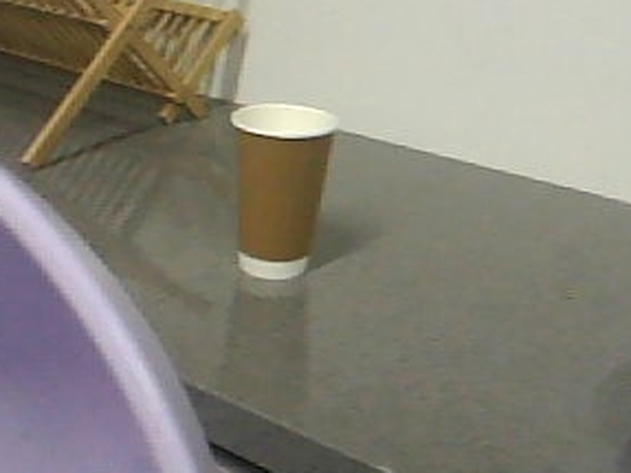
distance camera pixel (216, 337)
82.3 cm

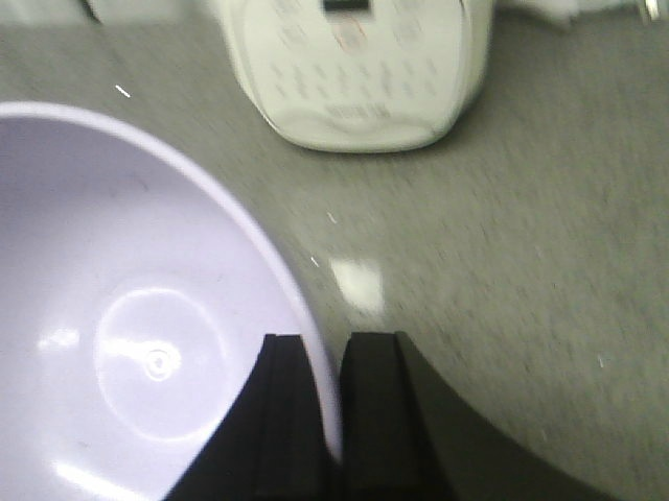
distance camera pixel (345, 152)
46.3 cm

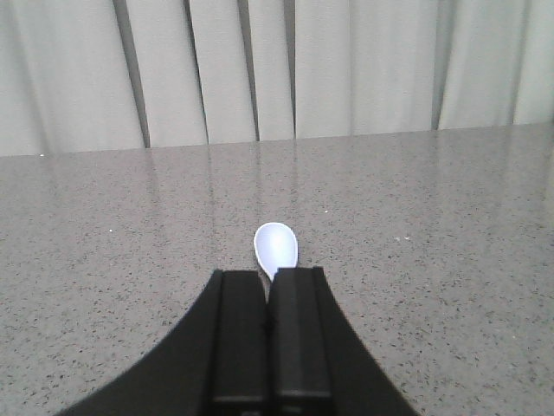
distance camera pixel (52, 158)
67.6 cm

